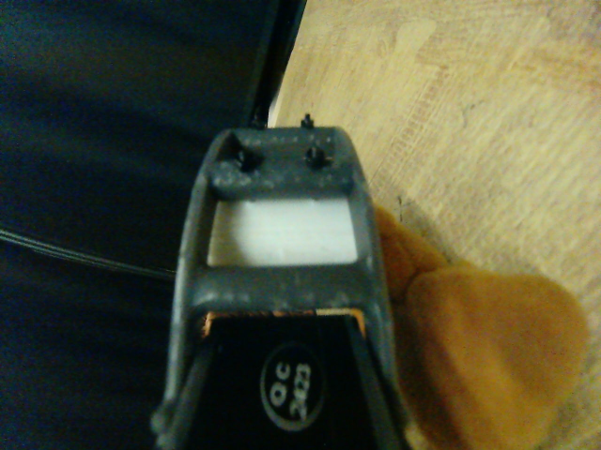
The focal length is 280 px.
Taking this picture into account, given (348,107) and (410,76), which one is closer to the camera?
(410,76)

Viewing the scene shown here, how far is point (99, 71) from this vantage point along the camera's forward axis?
1.534ft

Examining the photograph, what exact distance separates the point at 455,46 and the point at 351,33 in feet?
0.503

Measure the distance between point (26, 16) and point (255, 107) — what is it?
16.38 inches

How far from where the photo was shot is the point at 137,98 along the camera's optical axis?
1.624ft

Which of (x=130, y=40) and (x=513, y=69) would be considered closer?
(x=513, y=69)

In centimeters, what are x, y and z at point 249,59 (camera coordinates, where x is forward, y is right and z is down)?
(50.9, -5.8, -28.6)

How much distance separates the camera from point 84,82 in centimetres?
46.9

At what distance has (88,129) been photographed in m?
0.497

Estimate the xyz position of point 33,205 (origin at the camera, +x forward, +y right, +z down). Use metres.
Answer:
(0.521, -0.498, 0.003)

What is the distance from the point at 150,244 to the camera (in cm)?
60.1

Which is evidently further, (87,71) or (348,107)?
(87,71)

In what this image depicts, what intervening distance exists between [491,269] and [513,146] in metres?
0.042

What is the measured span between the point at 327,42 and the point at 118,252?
593 millimetres

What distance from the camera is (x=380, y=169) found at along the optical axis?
151 mm

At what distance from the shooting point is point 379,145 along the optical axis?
15.9 cm

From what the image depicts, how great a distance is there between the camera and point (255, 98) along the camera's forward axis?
1.771ft

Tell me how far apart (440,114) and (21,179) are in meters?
0.697

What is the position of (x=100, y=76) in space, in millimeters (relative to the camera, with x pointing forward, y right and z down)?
(471, -325, -235)

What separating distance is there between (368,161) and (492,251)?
3.68 inches

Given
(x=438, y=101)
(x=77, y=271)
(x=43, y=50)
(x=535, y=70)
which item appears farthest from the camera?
(x=77, y=271)

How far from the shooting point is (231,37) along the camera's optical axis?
48.9cm

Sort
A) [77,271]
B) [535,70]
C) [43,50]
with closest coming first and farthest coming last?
[535,70] < [43,50] < [77,271]
